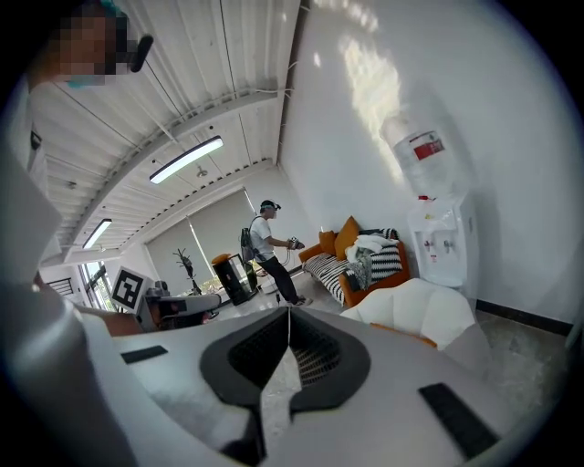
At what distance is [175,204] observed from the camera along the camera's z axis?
2797 mm

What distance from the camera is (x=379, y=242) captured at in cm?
100.6

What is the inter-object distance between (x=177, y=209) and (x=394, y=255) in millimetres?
4190

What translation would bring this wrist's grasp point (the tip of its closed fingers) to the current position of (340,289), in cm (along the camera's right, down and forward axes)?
(42.1, 37.9, 99.9)

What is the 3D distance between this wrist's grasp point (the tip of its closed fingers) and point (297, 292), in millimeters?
2280

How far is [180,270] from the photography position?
9.884 ft

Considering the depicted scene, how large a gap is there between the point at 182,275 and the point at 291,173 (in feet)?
12.223

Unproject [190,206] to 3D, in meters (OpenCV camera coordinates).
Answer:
(-2.520, -0.804, 2.929)

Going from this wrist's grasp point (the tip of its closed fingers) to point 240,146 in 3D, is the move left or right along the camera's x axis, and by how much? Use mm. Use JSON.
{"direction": "left", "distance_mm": 967}

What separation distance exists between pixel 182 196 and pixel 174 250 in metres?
1.432

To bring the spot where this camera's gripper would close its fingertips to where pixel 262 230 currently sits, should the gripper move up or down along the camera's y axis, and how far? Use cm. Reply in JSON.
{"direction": "up", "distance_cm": 15.8}

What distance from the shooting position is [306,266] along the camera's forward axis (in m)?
2.223

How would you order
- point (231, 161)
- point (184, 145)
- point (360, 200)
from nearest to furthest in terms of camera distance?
point (360, 200), point (184, 145), point (231, 161)

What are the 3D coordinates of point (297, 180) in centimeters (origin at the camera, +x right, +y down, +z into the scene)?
(11.7, -118.8, 265.9)

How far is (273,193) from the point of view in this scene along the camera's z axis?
3.197 meters

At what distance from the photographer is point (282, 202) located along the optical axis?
321.4 cm

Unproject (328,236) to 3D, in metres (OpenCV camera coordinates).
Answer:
(0.555, -0.035, 2.096)

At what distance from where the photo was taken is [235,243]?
3.245 meters

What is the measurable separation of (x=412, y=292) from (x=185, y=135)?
257.5 centimetres

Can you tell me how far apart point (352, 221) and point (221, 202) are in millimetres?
3065

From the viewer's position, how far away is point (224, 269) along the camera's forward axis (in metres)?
2.804

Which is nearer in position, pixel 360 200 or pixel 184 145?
pixel 360 200

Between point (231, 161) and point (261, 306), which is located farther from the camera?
point (231, 161)

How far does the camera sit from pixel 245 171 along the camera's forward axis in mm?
3055

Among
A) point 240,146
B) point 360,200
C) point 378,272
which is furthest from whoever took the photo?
point 240,146

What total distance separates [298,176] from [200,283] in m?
3.503

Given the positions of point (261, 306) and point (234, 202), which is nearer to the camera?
point (261, 306)
